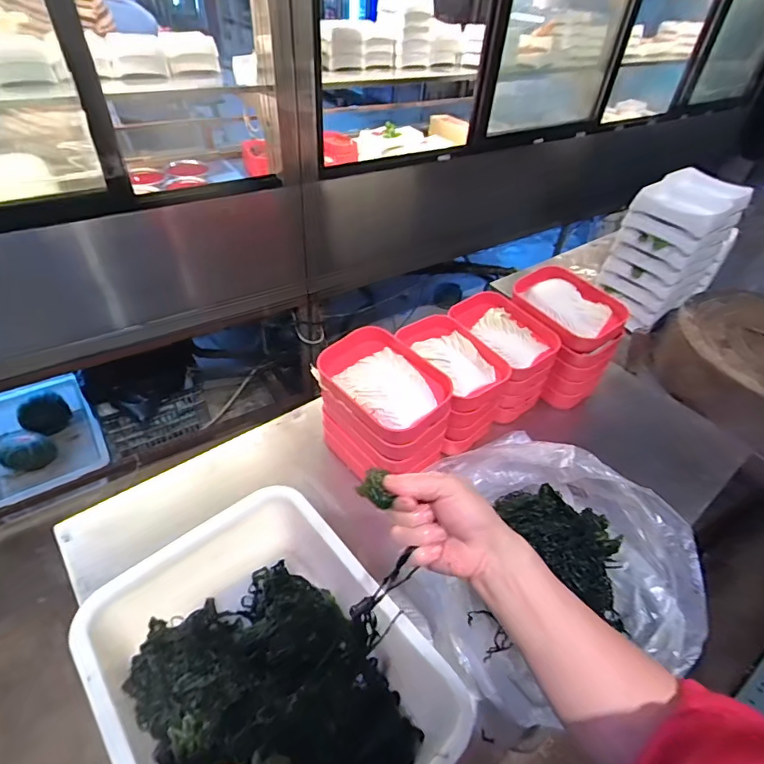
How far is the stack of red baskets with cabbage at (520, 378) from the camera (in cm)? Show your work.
Endpoints: (478, 293), (529, 410)
Actual span ≈ 22.5 cm
Span in pixels = sqrt((529 - 478)^2 + (410 - 293)^2) = 128 px
Focal length ≈ 460 px
Depth = focal length * actual span / span in pixels = 460 * 22.5 / 128 = 80.9 cm
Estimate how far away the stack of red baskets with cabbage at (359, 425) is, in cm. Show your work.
Endpoints: (362, 327), (361, 479)
Actual span ≈ 22.5 cm
Span in pixels = sqrt((362 - 361)^2 + (479 - 327)^2) = 152 px
Depth = focal length * actual span / span in pixels = 460 * 22.5 / 152 = 68.1 cm
